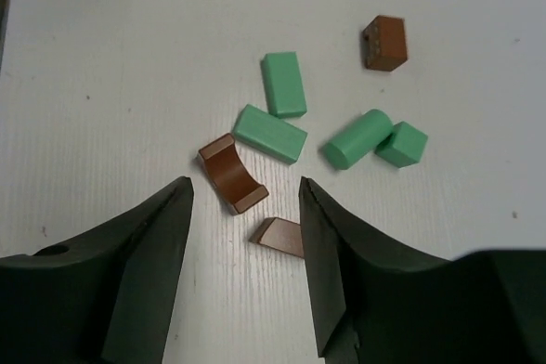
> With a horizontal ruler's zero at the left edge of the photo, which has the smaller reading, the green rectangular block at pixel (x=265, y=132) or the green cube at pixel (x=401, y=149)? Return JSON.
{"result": "the green rectangular block"}
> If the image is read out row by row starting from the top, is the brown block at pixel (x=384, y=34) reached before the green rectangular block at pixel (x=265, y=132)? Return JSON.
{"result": "yes"}
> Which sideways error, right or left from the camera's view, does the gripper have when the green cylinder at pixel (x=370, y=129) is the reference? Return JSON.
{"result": "left"}
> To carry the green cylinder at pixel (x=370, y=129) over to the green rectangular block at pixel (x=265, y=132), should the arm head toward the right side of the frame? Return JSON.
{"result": "no"}
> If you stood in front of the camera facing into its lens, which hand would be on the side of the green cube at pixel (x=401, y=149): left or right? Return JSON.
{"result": "left"}
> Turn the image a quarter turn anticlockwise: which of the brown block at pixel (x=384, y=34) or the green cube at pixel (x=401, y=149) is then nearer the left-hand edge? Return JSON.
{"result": "the brown block"}
